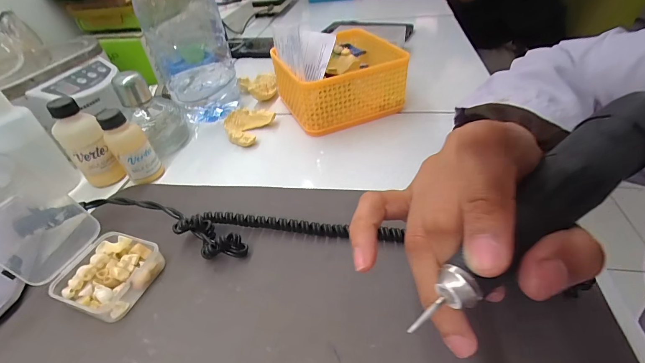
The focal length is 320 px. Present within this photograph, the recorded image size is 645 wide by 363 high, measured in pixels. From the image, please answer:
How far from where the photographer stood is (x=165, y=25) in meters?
0.381

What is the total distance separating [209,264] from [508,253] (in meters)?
0.199

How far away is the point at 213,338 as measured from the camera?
191 millimetres

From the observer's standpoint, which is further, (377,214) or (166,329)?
(166,329)

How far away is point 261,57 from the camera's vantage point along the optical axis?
1.810 feet

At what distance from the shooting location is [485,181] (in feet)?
0.339

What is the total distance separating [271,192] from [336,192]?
2.39 inches

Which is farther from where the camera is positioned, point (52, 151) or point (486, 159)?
point (52, 151)

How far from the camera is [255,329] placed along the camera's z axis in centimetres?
19.3

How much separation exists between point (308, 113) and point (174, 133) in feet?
0.552

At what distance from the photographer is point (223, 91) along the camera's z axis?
0.422 meters

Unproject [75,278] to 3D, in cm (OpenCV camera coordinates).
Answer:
(-16.7, 6.6, 21.5)

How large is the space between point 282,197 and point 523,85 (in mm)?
235

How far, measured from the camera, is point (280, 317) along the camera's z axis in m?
0.197

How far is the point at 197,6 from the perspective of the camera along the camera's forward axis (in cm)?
35.2

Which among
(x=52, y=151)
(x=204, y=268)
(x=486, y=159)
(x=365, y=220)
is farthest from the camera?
(x=52, y=151)

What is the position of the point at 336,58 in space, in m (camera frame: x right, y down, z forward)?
(0.017, -0.149, 0.384)

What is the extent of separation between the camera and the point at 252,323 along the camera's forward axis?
7.69 inches

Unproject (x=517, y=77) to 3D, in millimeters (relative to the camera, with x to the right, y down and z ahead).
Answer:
(179, -95, 291)

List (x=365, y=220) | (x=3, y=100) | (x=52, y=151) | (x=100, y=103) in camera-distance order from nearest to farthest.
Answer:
1. (x=365, y=220)
2. (x=3, y=100)
3. (x=52, y=151)
4. (x=100, y=103)

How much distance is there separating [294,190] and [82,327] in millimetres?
177

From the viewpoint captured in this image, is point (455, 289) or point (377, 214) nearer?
point (455, 289)

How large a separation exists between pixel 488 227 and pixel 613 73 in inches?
9.68
